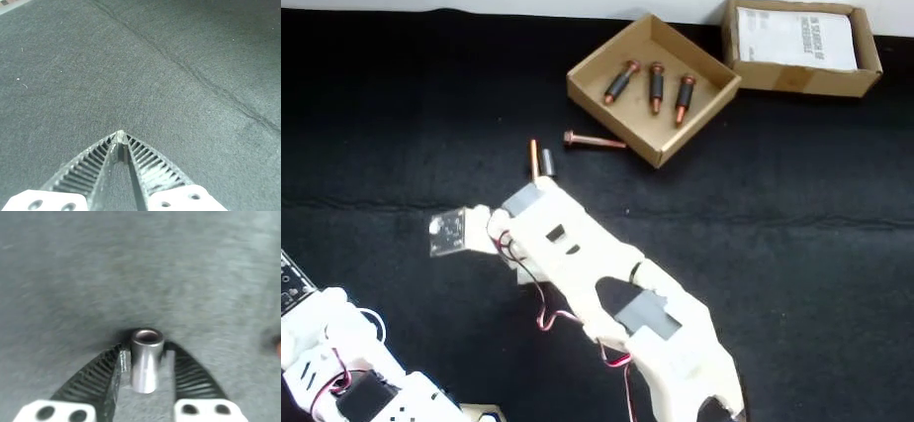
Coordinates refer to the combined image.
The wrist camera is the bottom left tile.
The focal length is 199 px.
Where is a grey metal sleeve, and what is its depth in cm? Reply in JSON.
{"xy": [145, 360], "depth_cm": 11.7}
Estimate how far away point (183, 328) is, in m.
0.131
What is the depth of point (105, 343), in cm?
13.6
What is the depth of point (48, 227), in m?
0.102
